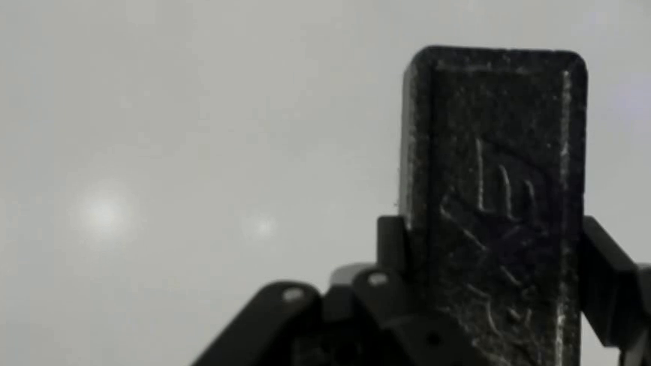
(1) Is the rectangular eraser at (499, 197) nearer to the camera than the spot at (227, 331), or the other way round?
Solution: Going with the spot at (227, 331).
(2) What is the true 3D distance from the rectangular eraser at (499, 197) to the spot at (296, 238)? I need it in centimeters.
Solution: roughly 18.1 centimeters
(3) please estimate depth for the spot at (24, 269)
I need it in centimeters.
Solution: Depth: 33.5 centimeters.
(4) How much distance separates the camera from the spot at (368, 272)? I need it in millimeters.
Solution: 126 millimeters, roughly.
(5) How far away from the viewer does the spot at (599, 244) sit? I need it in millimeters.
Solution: About 137 millimeters.
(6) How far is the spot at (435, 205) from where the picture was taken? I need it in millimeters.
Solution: The depth is 148 millimeters.
